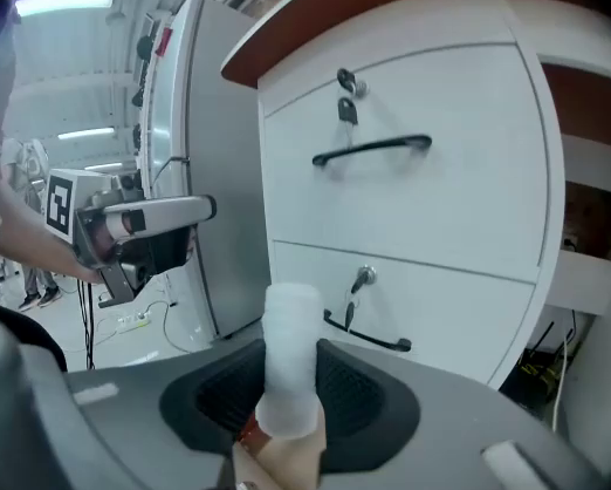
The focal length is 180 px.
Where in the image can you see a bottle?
(290, 355)
